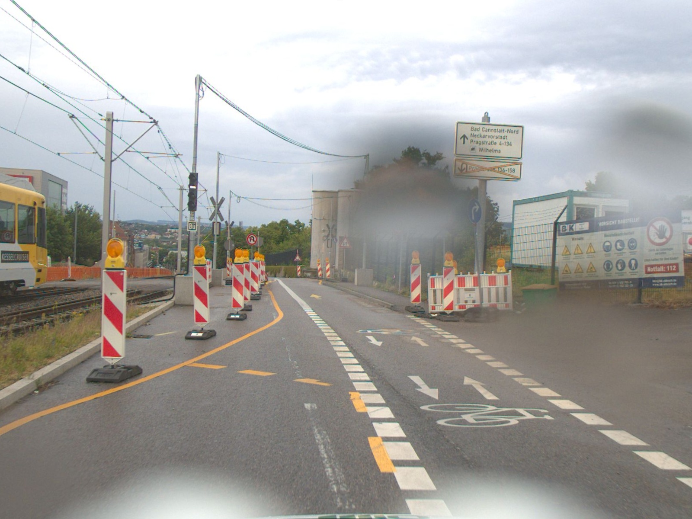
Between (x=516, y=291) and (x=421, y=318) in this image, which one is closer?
(x=421, y=318)

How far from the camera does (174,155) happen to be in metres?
31.0

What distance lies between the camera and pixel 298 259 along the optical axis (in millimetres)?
77466

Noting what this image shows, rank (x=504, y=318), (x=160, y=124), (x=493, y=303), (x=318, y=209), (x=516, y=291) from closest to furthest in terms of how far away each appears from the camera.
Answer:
(x=504, y=318)
(x=493, y=303)
(x=516, y=291)
(x=160, y=124)
(x=318, y=209)

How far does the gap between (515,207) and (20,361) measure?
83.9ft

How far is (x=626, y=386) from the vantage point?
331 inches

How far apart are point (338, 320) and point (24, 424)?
1051 cm

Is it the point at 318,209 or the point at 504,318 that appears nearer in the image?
the point at 504,318

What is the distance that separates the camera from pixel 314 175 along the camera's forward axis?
76.9 metres

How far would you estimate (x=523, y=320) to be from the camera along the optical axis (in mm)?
16297

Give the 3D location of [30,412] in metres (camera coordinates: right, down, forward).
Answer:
(-3.04, 1.40, 6.68)

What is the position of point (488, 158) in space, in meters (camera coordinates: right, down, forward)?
(3.89, -2.63, 19.07)

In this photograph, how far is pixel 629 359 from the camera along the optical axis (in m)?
10.6

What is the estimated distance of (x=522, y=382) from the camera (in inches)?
344

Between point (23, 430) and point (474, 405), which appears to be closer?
point (23, 430)

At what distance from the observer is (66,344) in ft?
34.9

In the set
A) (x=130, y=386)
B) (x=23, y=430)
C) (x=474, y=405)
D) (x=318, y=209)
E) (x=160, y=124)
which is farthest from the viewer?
(x=318, y=209)

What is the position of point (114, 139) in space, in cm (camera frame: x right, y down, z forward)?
(-1025, -508, 3075)

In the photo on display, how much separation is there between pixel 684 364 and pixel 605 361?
1058 mm

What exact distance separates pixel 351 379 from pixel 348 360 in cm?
158

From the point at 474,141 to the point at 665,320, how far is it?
7.30m

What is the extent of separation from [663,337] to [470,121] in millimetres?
8660

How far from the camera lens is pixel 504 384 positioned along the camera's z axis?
333 inches
